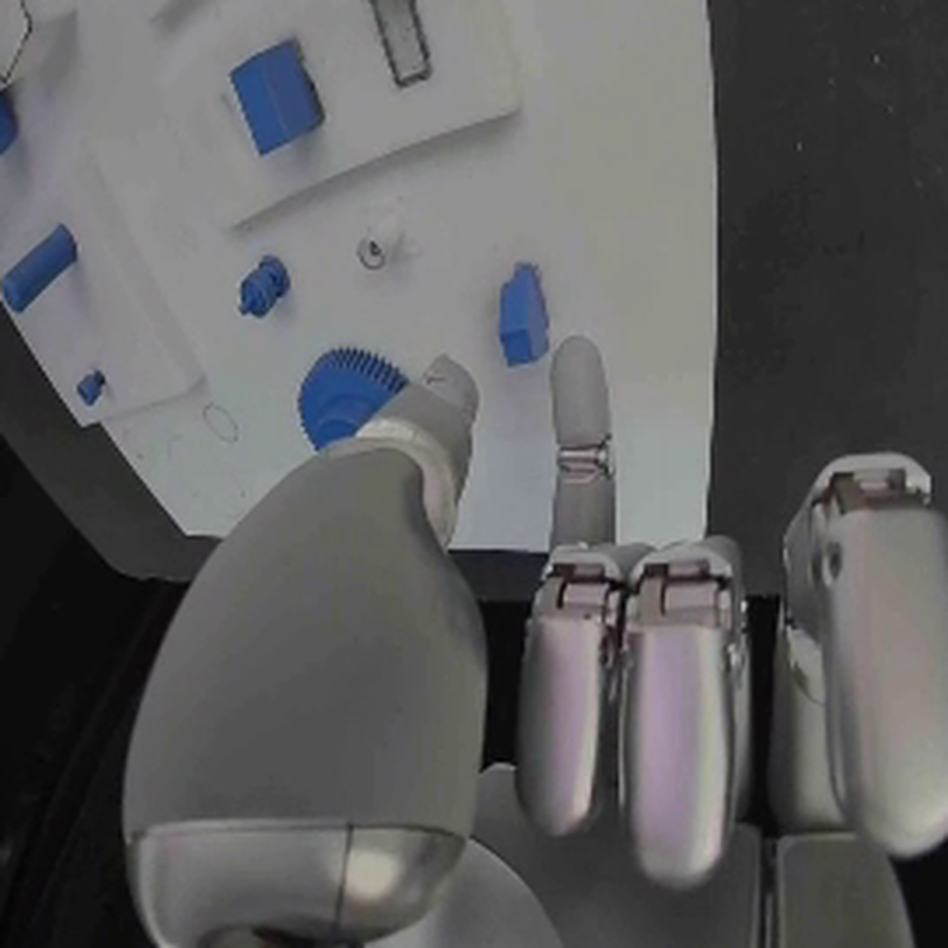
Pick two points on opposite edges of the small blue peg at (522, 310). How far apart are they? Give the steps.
Actual size ~ 2.7 cm
Edge pixels: (522, 264), (522, 365)
Apparent size = 365 - 264 = 101 px
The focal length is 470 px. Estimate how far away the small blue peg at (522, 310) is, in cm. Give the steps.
Distance from the camera = focal length * actual size / apparent size = 470 * 2.7 / 101 = 12.6 cm
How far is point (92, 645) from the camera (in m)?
0.869
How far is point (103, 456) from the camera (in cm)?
28.6
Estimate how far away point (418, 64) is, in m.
0.101
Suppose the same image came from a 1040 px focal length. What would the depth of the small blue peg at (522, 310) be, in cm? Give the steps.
Distance from the camera = focal length * actual size / apparent size = 1040 * 2.7 / 101 = 27.8 cm
